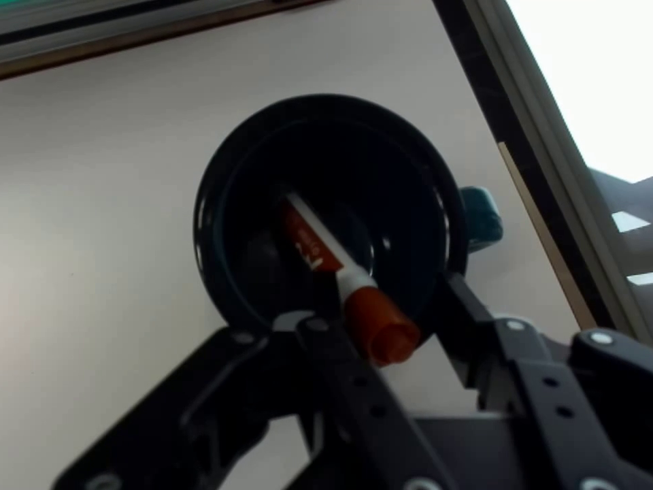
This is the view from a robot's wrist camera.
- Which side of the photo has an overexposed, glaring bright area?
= The upper right
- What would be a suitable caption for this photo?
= Gripper with a marker at a dark mug
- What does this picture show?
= A black robotic gripper is over a dark blue mug on a pale surface, with an orange-red and white marker leaning in the mug.
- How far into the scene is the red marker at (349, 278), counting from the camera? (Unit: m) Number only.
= 0.179
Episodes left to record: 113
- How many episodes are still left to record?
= 113 episodes
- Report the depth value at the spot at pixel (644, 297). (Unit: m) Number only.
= 1.099
